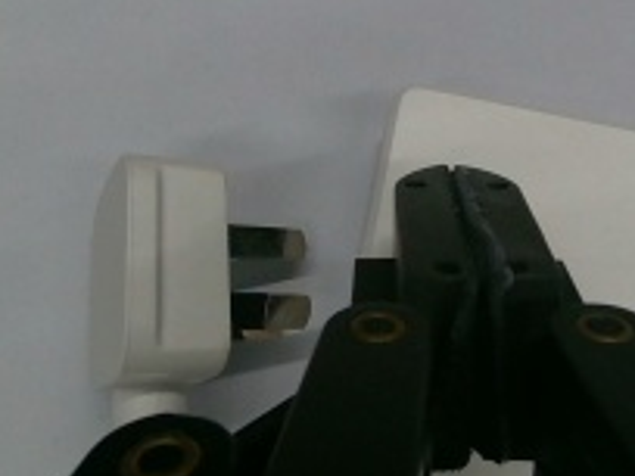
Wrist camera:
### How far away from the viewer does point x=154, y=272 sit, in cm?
Roughly 10.4cm.

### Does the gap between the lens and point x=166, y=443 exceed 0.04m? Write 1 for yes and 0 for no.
1

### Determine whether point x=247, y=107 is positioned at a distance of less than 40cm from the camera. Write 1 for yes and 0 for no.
1

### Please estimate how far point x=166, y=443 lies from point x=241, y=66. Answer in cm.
Estimated: 10.3cm.

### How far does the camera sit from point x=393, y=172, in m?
Roughly 0.112m.

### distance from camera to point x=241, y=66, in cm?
15.1cm, roughly.

